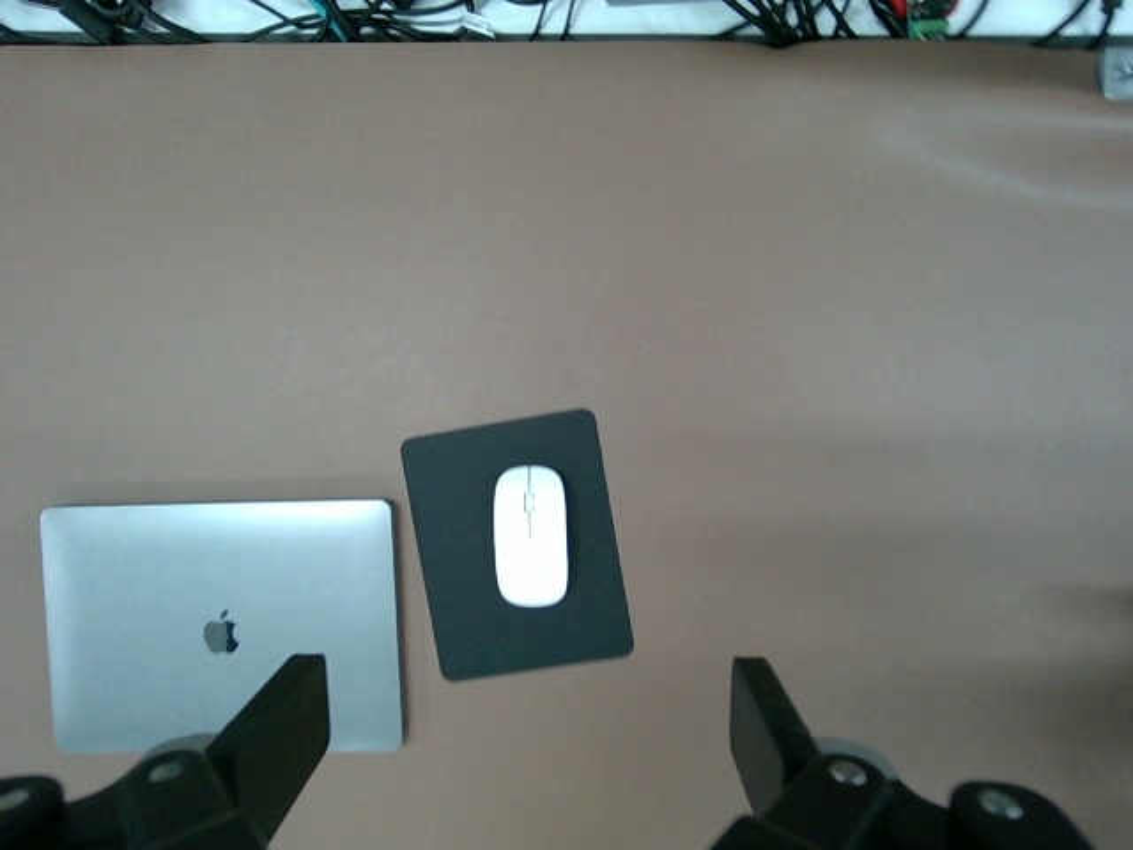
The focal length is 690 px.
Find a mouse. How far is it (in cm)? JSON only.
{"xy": [528, 509], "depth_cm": 54.6}
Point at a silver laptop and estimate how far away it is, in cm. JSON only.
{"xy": [179, 602], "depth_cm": 57.4}
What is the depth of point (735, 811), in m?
0.569
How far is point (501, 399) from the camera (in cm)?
56.5
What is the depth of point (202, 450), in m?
0.577
